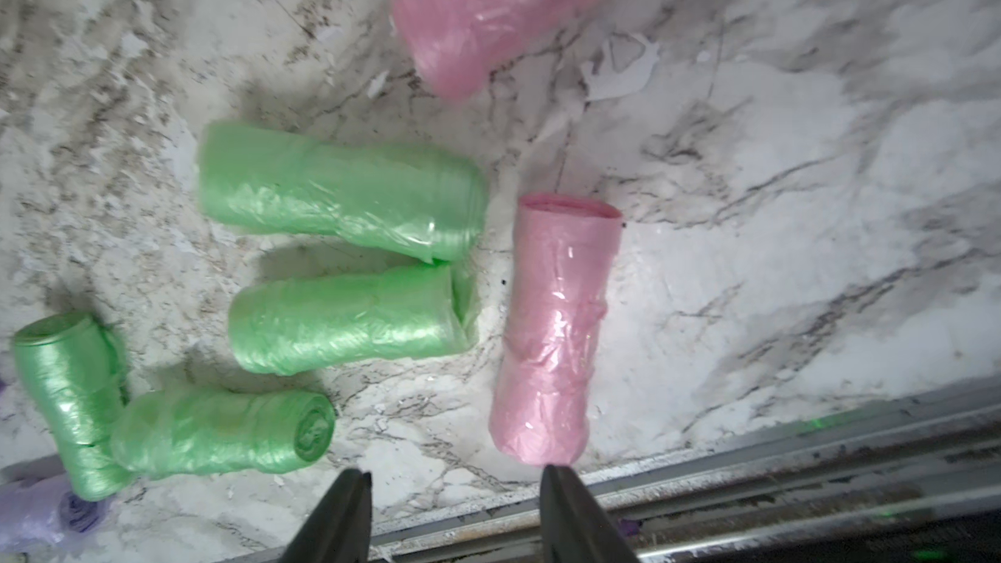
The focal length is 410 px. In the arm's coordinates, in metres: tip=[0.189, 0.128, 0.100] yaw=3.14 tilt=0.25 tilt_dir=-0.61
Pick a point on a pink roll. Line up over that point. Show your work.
Pink roll: pixel (554, 330)
Going straight down, the gripper lands at: (492, 312)
Gap right in the picture: about 0.025 m
Gap up in the picture: about 0.012 m (measured parallel to the ground, though from here the point appears below the landing spot)
Picture right, in the arm's axes = (cos(yaw), sin(yaw)) = (cos(3.14), sin(3.14)) = (-1.000, 0.002)
Picture up, in the arm's axes = (-sin(yaw), cos(yaw)) = (-0.002, -1.000)
Move = gap right * picture right + gap up * picture up = 0.025 * (-1.000, 0.002) + 0.012 * (-0.002, -1.000) = (-0.025, -0.012) m
Target = tip + move = (0.189, 0.128) + (-0.025, -0.012) = (0.164, 0.116) m
Length of the move = sqrt((-0.025)^2 + (-0.012)^2) = 0.028 m
Lined up already (within 0.02 m)? 0.028 >= 0.02, so no
